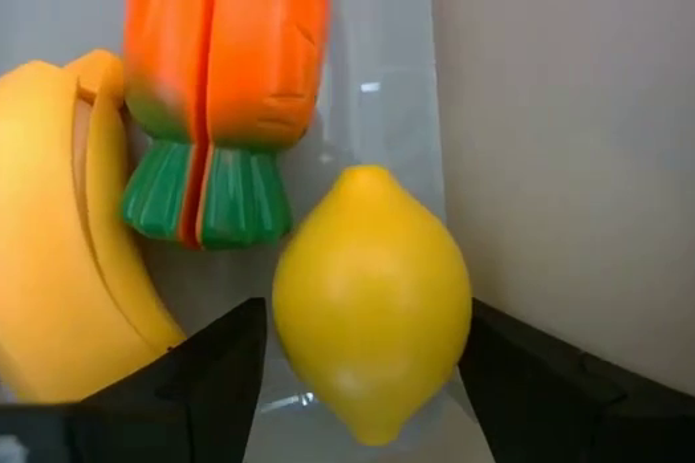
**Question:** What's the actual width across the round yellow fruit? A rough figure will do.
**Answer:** about 0.04 metres

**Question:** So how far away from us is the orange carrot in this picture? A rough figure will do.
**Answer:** about 0.07 metres

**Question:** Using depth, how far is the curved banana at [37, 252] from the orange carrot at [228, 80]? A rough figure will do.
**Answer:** about 0.04 metres

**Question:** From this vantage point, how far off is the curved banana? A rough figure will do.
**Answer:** about 0.07 metres

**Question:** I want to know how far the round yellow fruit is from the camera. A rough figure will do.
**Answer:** about 0.07 metres

